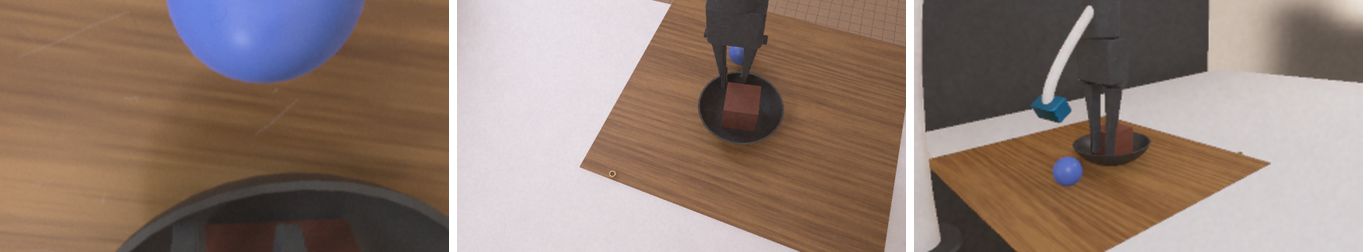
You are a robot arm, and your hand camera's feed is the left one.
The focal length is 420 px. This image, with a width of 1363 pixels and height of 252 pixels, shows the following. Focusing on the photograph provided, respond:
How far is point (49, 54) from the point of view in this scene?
118mm

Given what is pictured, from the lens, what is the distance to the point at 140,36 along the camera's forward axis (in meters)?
0.117

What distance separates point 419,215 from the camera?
13.0 cm

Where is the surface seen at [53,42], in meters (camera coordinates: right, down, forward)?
(-0.049, -0.024, 0.116)

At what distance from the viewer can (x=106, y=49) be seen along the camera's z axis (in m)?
0.118

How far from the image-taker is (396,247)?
0.158 meters

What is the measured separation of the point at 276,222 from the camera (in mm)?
154

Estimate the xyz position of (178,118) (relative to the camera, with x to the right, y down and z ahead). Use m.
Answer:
(-0.015, -0.003, 0.133)

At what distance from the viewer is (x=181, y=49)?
0.120m

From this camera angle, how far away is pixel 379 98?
13.4 centimetres

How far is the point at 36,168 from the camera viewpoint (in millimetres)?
140
